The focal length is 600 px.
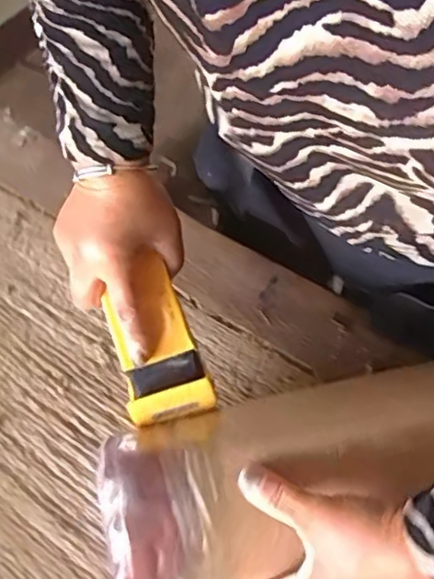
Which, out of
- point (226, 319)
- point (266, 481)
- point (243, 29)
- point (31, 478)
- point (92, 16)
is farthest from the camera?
point (226, 319)

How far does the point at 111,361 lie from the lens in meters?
0.585

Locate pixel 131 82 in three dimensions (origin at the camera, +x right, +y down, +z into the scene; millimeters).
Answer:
(-60, -148, 406)

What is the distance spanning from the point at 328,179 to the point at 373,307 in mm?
309

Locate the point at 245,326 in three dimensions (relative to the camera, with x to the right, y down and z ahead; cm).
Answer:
(2.6, 3.3, 60.5)

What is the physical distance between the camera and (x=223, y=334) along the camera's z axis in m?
0.601

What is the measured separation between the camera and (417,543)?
0.364m

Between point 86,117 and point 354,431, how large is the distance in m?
0.291

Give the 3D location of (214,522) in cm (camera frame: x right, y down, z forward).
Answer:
(-0.4, 14.8, 43.0)

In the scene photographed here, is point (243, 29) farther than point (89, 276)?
No

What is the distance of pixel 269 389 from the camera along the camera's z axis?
0.579m

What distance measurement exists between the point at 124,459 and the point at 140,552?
0.056m

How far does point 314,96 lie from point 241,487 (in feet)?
0.907

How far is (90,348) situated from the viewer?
59.0cm

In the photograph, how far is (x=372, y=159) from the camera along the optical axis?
0.259 metres

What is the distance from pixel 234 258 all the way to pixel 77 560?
302 millimetres

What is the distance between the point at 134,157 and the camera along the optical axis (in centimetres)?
42.6

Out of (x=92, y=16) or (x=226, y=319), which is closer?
(x=92, y=16)

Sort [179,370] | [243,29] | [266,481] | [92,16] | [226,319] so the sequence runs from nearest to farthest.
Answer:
[243,29] < [92,16] < [266,481] < [179,370] < [226,319]

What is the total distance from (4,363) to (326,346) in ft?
1.010

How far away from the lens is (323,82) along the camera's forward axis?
0.227 m

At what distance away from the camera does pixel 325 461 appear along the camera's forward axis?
43.8 cm

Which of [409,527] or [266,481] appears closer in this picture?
[409,527]
